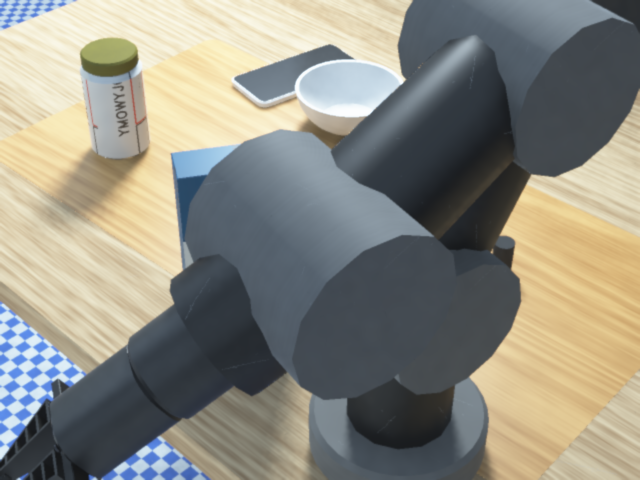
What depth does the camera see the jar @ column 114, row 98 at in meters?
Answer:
1.046 metres.
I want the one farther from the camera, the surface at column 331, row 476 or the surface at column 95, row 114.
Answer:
The surface at column 95, row 114.
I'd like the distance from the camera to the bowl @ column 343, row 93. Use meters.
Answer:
1.179 metres.
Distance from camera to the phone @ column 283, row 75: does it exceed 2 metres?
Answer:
No.
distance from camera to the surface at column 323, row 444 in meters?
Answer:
0.764 metres.
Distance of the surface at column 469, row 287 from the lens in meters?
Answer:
0.654 metres.
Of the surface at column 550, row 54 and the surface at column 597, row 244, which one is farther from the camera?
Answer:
The surface at column 597, row 244.
